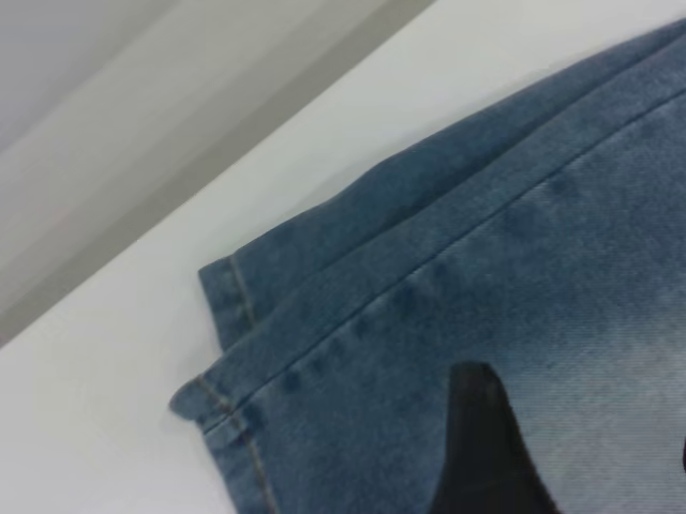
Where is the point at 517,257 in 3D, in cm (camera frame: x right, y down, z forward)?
(6.5, -0.3, 25.6)

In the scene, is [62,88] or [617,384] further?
[62,88]

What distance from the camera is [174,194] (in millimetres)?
313

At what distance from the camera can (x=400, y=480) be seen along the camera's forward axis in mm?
254

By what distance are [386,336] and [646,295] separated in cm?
9.9

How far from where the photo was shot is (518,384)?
248mm

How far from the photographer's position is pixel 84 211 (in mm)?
322

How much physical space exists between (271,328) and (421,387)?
0.219ft

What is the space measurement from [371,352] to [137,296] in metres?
0.109

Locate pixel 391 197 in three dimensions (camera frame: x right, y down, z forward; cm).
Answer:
(1.8, -2.8, 27.6)

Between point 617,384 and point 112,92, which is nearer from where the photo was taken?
point 617,384

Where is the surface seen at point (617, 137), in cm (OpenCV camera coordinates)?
(10.5, -5.0, 26.0)

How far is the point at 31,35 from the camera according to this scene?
0.910ft

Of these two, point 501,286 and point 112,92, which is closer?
point 501,286

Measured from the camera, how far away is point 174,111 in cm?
32.0

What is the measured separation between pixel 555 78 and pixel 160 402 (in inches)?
8.50

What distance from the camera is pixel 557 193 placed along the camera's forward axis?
25.8cm

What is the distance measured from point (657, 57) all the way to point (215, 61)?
19.6 centimetres

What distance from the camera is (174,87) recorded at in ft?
1.051

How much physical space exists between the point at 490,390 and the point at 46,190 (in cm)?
28.0

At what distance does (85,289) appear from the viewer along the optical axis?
298 millimetres
